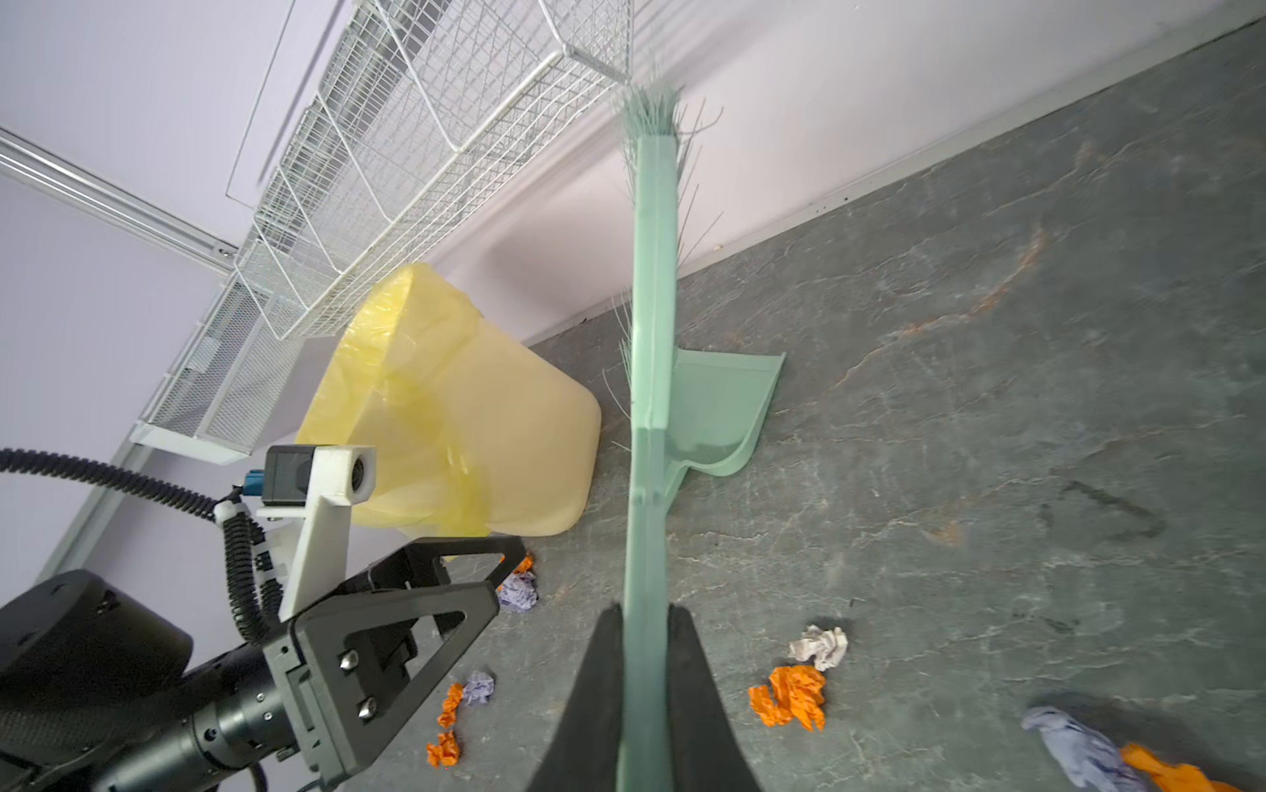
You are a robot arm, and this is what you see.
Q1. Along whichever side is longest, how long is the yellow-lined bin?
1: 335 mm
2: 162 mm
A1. 1

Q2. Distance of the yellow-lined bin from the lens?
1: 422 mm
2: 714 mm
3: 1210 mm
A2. 1

